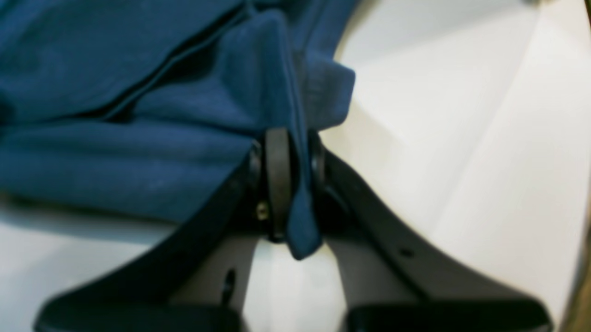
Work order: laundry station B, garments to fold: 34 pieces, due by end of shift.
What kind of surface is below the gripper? It is a plain, smooth, white or pale surface.
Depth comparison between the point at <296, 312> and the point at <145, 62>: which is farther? The point at <296, 312>.
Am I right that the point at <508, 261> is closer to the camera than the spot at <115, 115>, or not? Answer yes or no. No.
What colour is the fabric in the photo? Dark blue
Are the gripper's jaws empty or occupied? Occupied
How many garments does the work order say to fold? The work order says to fold 34 pieces.
